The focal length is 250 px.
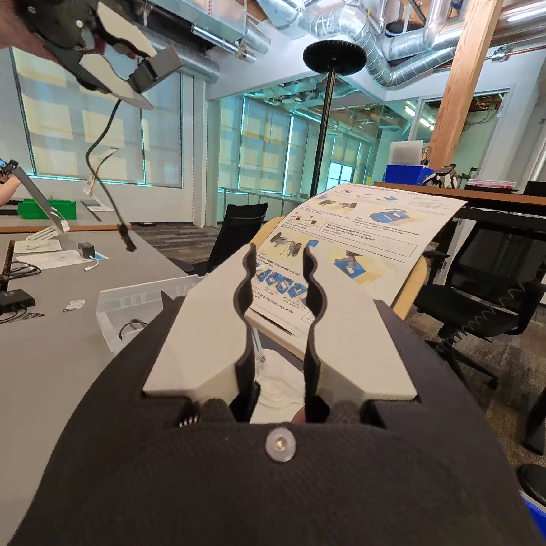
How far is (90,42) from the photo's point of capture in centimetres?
279.5

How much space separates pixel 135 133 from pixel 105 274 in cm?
461.4

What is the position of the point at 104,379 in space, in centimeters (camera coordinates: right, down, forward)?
(-4.4, 2.8, 6.7)

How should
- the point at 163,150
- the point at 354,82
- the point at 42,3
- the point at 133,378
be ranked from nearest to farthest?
1. the point at 133,378
2. the point at 42,3
3. the point at 354,82
4. the point at 163,150

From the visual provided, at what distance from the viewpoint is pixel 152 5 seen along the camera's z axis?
3350 mm

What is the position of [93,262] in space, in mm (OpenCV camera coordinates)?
(-827, -52, 1184)

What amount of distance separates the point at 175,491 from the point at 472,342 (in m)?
2.84

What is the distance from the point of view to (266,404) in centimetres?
45.7

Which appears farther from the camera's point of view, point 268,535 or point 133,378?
point 133,378

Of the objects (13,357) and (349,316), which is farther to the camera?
(13,357)

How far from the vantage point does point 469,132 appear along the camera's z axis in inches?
145.99

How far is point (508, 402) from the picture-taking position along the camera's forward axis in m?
1.54

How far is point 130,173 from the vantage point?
15.305 feet

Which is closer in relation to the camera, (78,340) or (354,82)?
(78,340)

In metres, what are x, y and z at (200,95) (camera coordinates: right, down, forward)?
(-1.336, -3.327, 4.721)

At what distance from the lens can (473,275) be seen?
1650mm

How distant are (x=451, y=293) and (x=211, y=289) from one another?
2062 millimetres

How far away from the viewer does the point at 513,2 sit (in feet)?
6.51

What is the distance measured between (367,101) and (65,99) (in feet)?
15.13

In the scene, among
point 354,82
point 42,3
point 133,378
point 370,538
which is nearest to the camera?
point 370,538

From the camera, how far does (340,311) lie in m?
0.09

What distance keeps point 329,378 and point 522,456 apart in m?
1.88

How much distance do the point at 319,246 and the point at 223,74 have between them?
5.18 m
